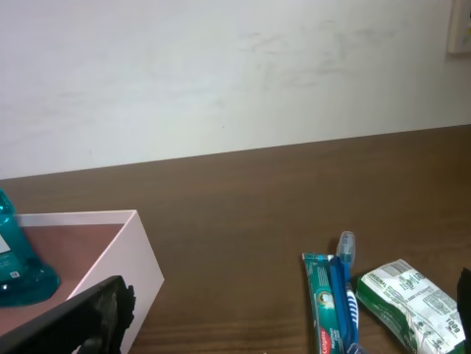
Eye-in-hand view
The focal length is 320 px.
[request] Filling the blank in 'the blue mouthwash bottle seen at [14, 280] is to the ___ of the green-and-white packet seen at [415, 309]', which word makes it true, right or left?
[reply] Left
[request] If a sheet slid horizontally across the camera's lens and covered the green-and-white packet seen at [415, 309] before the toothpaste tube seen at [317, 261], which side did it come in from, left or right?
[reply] Right
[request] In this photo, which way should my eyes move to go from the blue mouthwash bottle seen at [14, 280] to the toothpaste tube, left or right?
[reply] Right
